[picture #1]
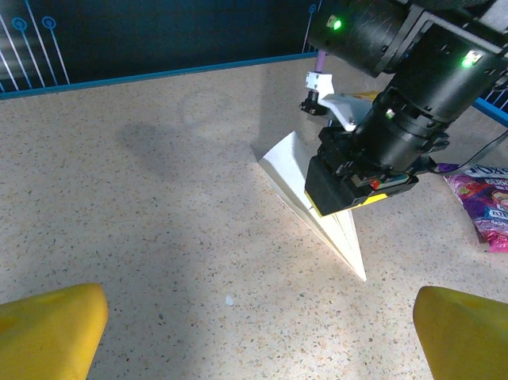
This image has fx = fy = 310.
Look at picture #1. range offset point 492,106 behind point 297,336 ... 15.7 in
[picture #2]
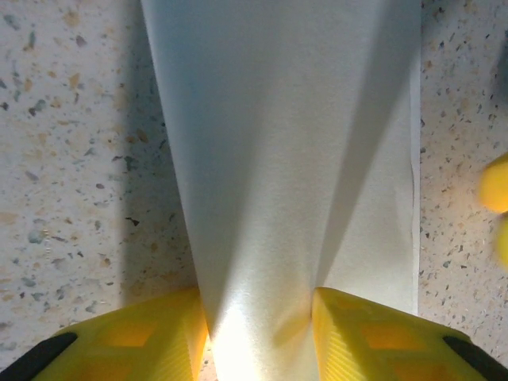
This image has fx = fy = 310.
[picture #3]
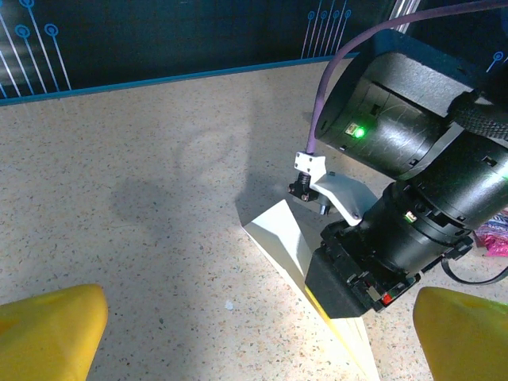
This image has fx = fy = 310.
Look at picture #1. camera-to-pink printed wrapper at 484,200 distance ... 15.9 in
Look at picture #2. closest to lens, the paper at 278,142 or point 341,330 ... Point 341,330
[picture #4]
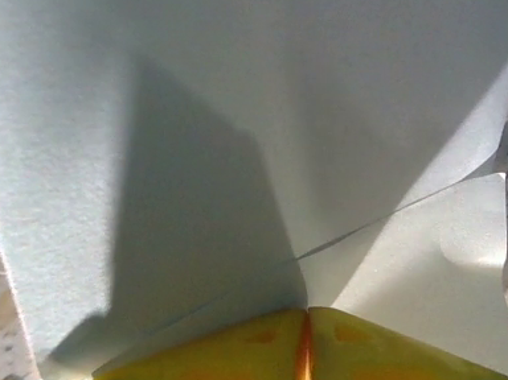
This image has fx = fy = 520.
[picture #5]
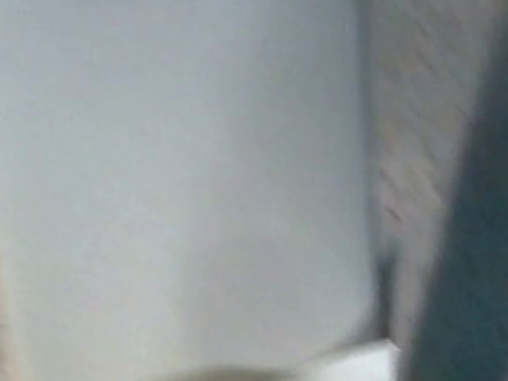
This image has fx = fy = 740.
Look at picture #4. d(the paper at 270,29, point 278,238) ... 1.3 in
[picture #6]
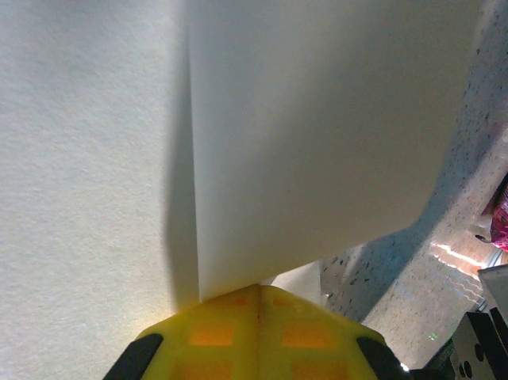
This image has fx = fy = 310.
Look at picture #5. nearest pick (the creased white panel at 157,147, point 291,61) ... The creased white panel at 157,147
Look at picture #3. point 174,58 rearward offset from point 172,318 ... 12.5 in
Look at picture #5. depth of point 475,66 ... 8.5 in
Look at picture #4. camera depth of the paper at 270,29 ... 2.5 in
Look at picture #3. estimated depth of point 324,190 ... 10.3 in
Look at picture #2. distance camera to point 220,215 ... 3.5 in
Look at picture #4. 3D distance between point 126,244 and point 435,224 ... 2.7 in
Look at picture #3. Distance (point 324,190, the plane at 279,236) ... 4.4 in
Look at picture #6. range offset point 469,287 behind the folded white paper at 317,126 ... 9.4 in
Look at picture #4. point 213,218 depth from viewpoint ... 2.8 in
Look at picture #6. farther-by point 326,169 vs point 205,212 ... 0.8 in
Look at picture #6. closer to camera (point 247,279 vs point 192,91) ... Point 192,91
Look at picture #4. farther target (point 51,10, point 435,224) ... Point 435,224
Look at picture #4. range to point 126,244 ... 2.6 in
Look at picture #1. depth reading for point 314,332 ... 11.3 in
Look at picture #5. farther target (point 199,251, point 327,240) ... Point 327,240
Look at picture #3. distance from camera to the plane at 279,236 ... 14.0 in
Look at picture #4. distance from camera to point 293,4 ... 2.5 in
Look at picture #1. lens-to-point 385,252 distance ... 14.2 in
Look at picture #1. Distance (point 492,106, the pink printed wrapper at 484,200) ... 16.1 in
